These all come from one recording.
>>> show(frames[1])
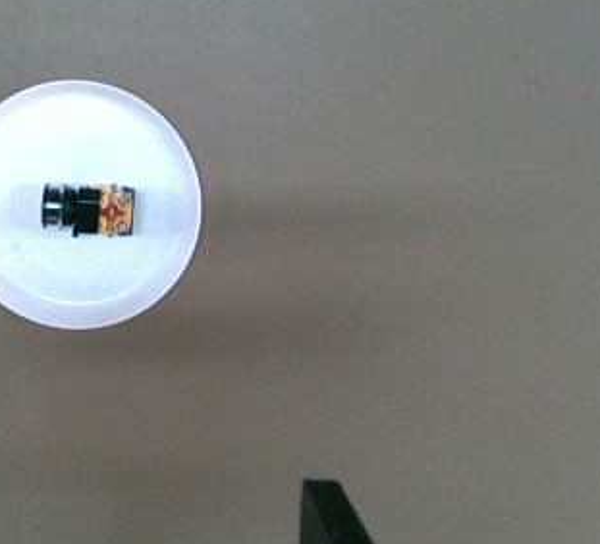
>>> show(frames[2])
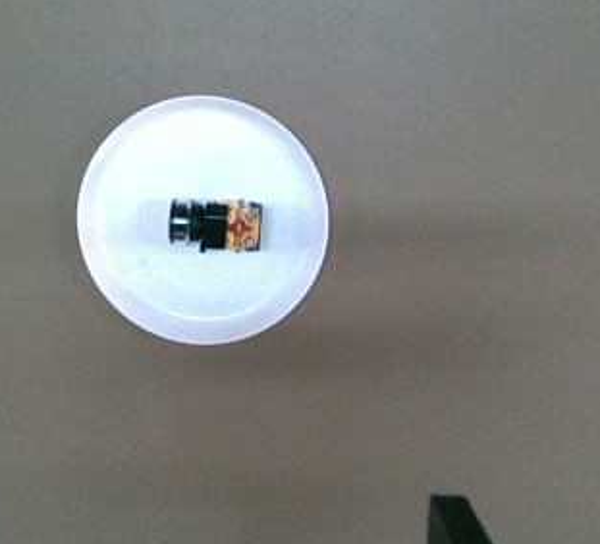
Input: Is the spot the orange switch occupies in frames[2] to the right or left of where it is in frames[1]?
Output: Right.
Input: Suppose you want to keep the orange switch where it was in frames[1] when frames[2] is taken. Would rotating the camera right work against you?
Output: No.
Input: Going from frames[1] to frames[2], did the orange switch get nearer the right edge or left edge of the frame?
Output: Right edge.
